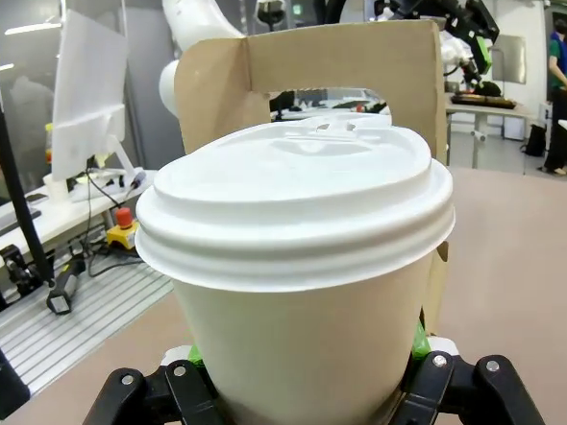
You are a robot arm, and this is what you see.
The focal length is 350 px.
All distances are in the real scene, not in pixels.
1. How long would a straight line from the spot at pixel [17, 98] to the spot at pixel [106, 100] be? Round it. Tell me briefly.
approx 188 cm
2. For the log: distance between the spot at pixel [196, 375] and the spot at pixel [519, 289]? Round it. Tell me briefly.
roughly 33 cm
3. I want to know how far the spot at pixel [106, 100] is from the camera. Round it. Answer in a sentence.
The camera is 93 cm from the spot at pixel [106, 100].
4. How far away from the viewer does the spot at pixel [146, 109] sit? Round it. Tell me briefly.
324 cm.
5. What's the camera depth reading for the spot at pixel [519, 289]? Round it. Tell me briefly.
29 cm, roughly.
